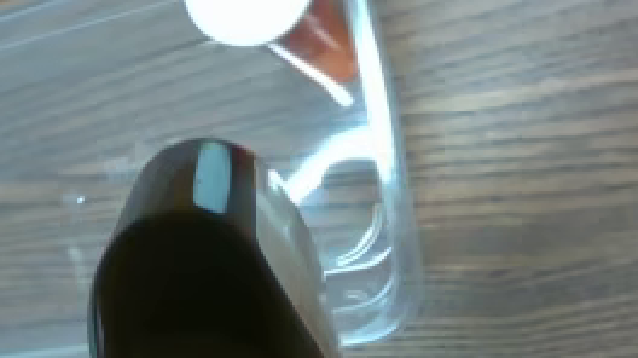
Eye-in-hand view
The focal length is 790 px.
how about point x=629, y=296, is it farther than 70 centimeters from the camera
Reply YES or NO. NO
How far back from the lens is point x=457, y=221? around 33.5 centimeters
Check whether the distance from the camera to point x=518, y=204 is below 80 centimeters. Reply YES or NO. YES
